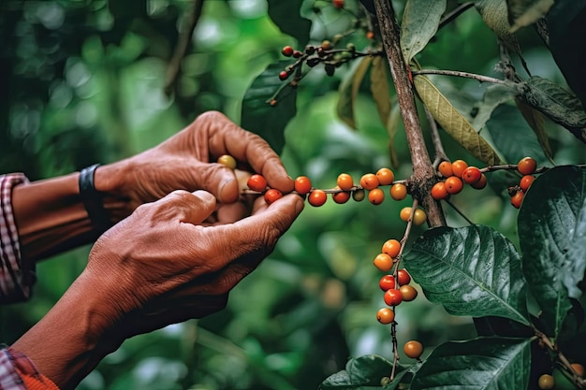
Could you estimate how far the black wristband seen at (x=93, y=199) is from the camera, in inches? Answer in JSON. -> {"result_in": 35.7}
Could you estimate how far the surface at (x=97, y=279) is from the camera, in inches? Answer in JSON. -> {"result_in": 27.8}
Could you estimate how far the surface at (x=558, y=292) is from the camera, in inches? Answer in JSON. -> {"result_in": 22.6}
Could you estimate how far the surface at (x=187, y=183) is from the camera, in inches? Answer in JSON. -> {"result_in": 32.3}
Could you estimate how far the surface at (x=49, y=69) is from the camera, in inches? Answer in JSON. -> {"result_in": 43.9}
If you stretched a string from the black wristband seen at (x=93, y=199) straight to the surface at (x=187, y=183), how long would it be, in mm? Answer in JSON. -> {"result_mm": 137}
